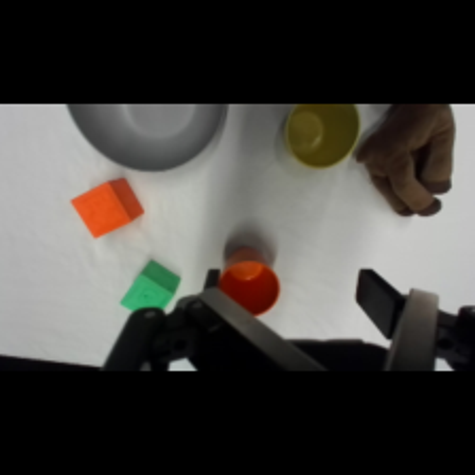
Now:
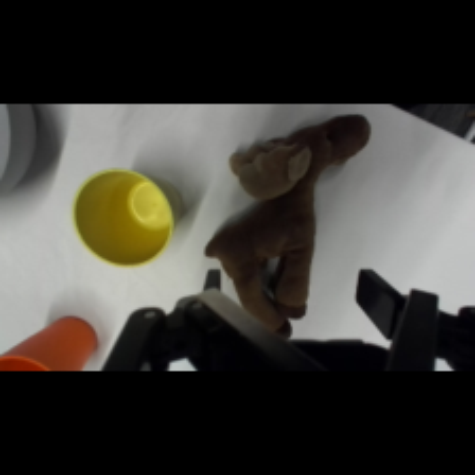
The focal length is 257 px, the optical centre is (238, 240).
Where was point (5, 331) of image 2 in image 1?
[192, 270]
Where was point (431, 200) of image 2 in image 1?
out of view
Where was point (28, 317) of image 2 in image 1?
[210, 254]
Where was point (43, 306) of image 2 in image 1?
[221, 242]
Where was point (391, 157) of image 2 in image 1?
out of view
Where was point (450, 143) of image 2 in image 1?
out of view
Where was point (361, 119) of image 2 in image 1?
out of view
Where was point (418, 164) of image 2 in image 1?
out of view
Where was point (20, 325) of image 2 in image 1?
[203, 262]
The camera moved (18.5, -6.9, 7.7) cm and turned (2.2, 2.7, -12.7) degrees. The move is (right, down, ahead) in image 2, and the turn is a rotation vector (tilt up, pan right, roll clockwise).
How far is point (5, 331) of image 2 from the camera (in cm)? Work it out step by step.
Same point in image 1: (192, 270)
Lens distortion: small
With the camera's turn undone = (192, 270) rotated by (-2.2, -2.7, 12.7) degrees = (173, 268)
Parallax in x = 173 − 5 = 168 px
Pixels from centre = 173 − 238 = -65 px
Depth = (focal length × move right − pixels from centre × move ahead) / parallax = (257 × 18.5 − (-65) × 7.7) / 168 = (4754.5 − (-500.5)) / 168 = 5255 / 168 = 31.3 cm
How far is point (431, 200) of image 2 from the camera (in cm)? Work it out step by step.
Same point in image 1: out of view, so can't triangulate
Depth by eye ≈ 27.0 cm
